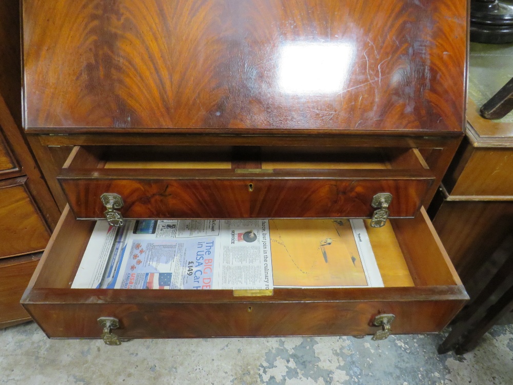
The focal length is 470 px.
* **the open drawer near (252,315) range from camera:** 812 millimeters
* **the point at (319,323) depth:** 836 millimeters
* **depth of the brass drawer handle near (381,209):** 827 millimeters
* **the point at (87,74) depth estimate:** 768 millimeters
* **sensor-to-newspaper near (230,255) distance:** 981 millimeters
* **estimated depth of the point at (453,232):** 1074 millimeters
